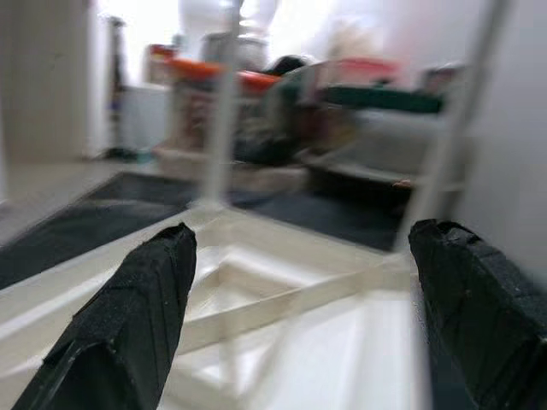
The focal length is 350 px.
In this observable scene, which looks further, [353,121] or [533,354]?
[353,121]

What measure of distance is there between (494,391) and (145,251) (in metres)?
0.081

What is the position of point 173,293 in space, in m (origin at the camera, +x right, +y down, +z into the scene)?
(-0.025, 0.022, 0.083)

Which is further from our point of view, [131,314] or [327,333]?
[327,333]

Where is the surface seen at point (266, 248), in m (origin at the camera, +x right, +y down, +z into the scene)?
(-0.013, 0.060, 0.452)

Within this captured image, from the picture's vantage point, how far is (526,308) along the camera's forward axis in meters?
0.063

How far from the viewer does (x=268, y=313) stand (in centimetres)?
31.9

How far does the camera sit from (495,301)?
0.224 feet

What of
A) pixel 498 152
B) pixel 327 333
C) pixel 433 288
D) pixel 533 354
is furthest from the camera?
pixel 498 152

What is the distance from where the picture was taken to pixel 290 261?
43.4cm

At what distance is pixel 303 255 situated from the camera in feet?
1.440

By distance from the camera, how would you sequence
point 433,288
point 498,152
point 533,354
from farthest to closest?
point 498,152
point 433,288
point 533,354

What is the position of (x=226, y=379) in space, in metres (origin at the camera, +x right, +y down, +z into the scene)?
(-0.036, 0.129, 0.249)

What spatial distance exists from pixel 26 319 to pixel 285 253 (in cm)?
27.2

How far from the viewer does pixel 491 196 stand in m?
0.815

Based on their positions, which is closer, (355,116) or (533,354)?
(533,354)

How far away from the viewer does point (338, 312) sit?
1.116 feet

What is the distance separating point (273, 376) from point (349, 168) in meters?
0.650

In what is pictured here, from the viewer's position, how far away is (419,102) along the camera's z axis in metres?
0.856

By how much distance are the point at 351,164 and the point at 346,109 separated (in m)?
0.148

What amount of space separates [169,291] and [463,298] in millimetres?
67

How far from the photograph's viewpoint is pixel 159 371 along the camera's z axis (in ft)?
0.242
